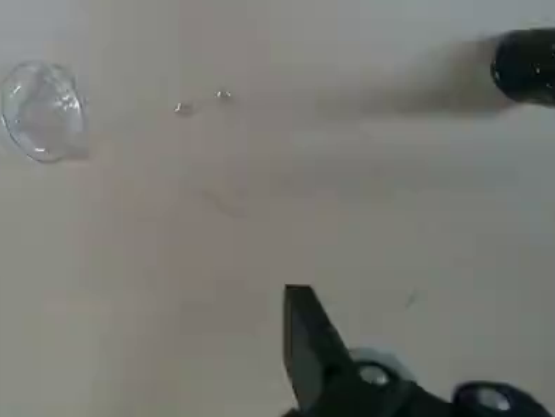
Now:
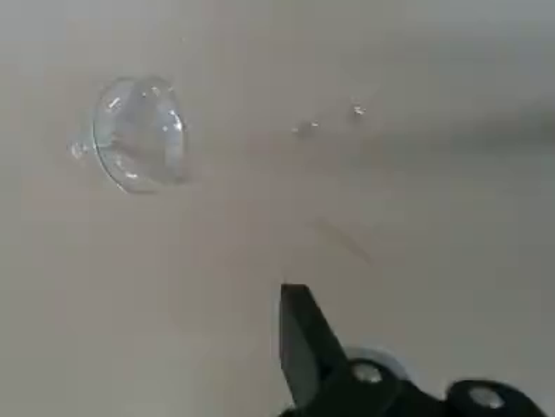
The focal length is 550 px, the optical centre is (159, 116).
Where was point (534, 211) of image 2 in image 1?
[365, 170]
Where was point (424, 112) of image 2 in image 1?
[279, 91]
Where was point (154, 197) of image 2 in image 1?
[56, 171]
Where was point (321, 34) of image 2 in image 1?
[195, 27]
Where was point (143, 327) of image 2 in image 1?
[47, 292]
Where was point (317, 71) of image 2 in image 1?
[193, 58]
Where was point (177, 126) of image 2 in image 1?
[75, 105]
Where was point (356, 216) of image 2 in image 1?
[229, 181]
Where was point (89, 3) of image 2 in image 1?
out of view
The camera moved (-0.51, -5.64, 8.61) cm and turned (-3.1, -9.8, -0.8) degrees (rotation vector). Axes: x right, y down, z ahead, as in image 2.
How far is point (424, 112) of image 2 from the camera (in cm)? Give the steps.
Match in image 1: (279, 91)
Lens distortion: small
With the camera's turn undone = (279, 91) rotated by (3.1, 9.8, 0.8) degrees = (384, 61)
Shift in y = 61 - 112 = -51 px
Pixels from centre = 61 - 116 = -55 px
Depth = (focal length * move down - pixels from centre * move ahead) / shift = (550 * (-5.64) - (-55) * 8.61) / (-51) = (-3102 - (-473.55)) / (-51) = -2628.45 / (-51) = 51.5 cm
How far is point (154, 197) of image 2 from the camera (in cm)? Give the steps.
Match in image 1: (56, 171)
Lens distortion: small
With the camera's turn undone = (56, 171) rotated by (3.1, 9.8, 0.8) degrees = (151, 140)
Shift in y = 140 - 197 = -57 px
Pixels from centre = 140 - 116 = 24 px
Depth = (focal length * move down - pixels from centre * move ahead) / shift = (550 * (-5.64) - 24 * 8.61) / (-57) = (-3102 - 206.64) / (-57) = -3308.64 / (-57) = 58.0 cm
